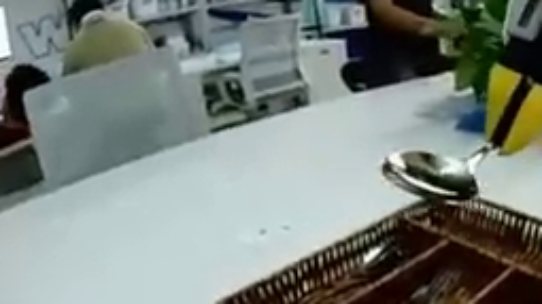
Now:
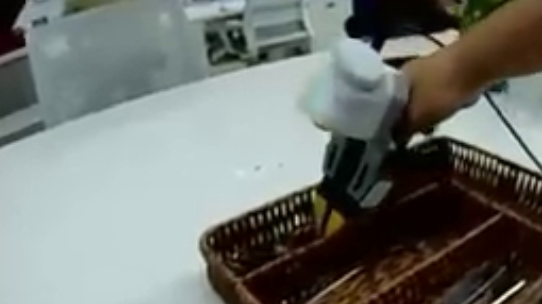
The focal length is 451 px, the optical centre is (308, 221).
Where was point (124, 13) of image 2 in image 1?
[122, 72]
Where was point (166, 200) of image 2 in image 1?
[173, 268]
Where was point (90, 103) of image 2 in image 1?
[93, 163]
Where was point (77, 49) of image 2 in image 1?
[77, 109]
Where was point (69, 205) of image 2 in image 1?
[75, 273]
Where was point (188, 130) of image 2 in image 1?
[191, 193]
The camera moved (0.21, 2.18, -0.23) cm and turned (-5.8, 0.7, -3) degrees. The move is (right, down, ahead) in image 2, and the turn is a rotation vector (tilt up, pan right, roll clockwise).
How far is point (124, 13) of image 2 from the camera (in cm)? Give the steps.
Same point in image 1: (122, 72)
Lens distortion: too large to triangulate
Depth by eye ~ 101.8 cm
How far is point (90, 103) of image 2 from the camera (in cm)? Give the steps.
Same point in image 1: (93, 163)
Lens distortion: too large to triangulate
Depth by eye ~ 101.4 cm
